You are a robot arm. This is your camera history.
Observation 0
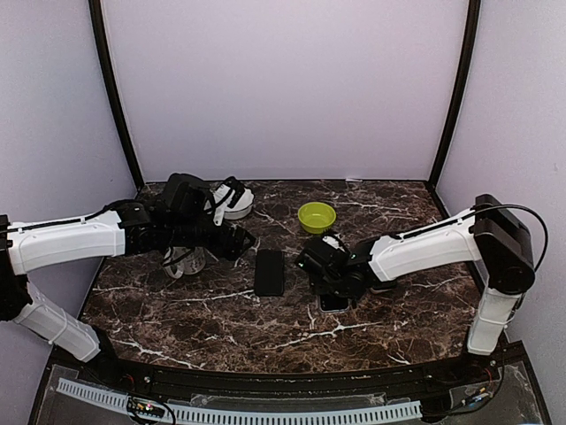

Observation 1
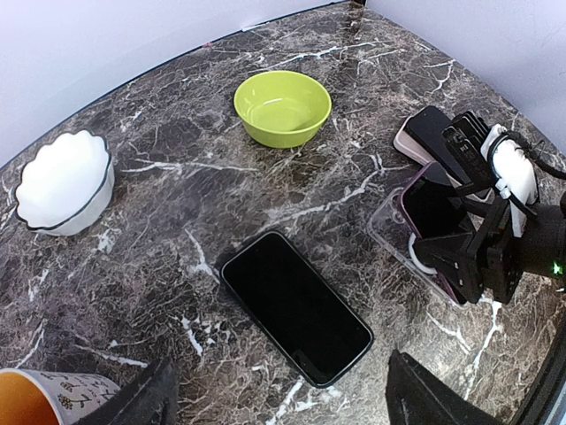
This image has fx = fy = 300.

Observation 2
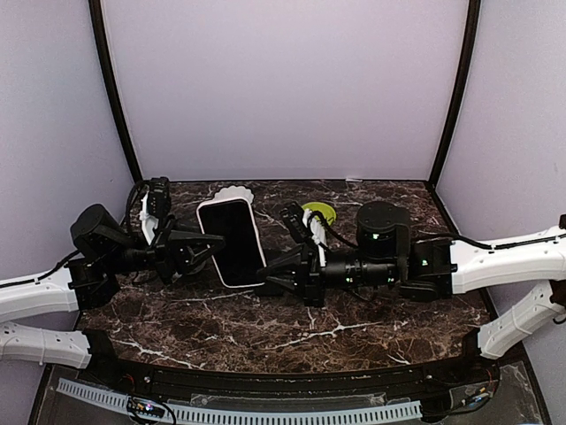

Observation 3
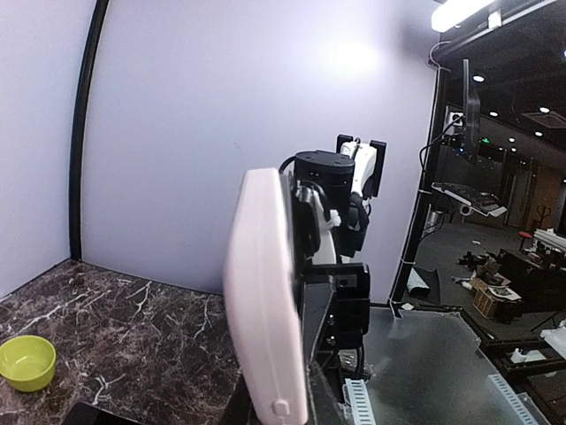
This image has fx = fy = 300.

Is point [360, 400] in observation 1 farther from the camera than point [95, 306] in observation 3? no
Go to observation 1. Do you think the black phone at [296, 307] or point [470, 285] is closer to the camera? point [470, 285]
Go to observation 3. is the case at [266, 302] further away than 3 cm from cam yes
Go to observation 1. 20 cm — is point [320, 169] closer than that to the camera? no
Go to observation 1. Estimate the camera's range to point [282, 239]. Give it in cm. about 29.7 cm
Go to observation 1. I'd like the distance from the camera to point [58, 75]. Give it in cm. about 34.9 cm
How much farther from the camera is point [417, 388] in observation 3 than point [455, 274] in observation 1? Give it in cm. 27.6 cm
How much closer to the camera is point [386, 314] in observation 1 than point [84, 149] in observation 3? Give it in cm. 52.2 cm
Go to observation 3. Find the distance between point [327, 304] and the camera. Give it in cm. about 18.9 cm
